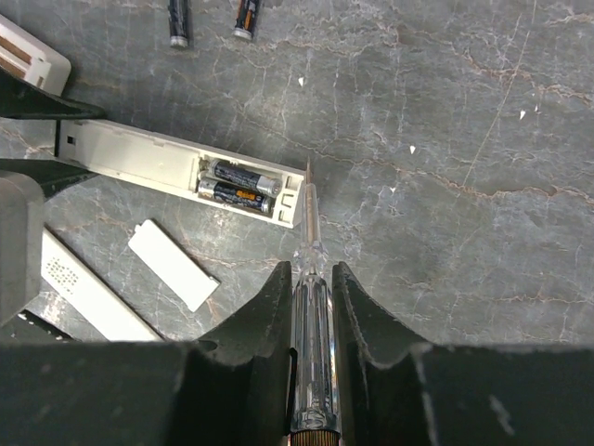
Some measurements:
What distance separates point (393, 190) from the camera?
0.221 meters
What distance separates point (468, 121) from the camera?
0.206 meters
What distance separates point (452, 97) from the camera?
0.206 meters
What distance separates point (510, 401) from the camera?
0.030 meters
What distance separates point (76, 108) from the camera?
0.218 meters
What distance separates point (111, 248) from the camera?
0.270 meters
